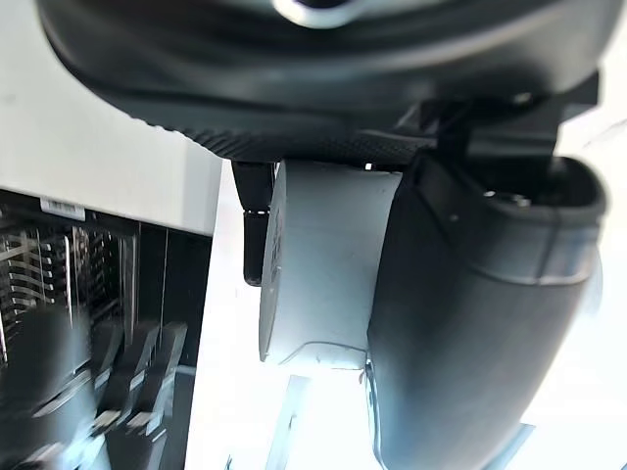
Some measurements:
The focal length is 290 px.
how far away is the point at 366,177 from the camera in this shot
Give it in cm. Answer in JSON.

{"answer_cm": 8.1}

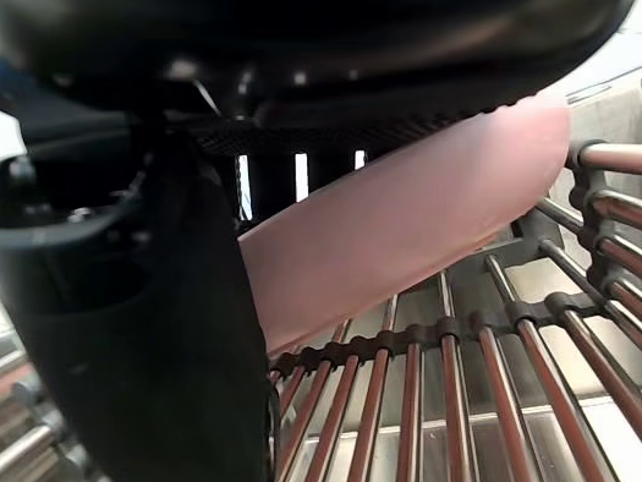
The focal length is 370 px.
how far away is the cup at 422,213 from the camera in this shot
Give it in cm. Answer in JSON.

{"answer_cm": 9.2}

